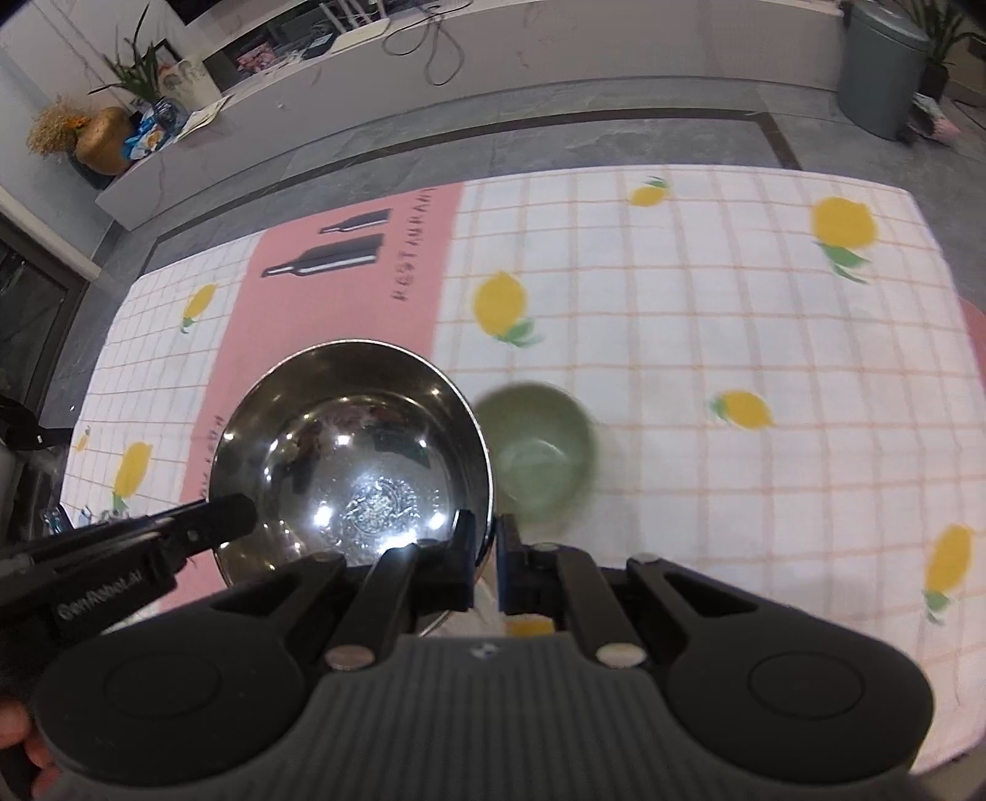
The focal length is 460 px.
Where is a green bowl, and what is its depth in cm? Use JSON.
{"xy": [539, 435], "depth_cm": 32.9}
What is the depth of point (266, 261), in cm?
52.5
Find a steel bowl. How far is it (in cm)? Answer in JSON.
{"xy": [357, 451], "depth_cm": 18.6}
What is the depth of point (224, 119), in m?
1.25
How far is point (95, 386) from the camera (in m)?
0.59
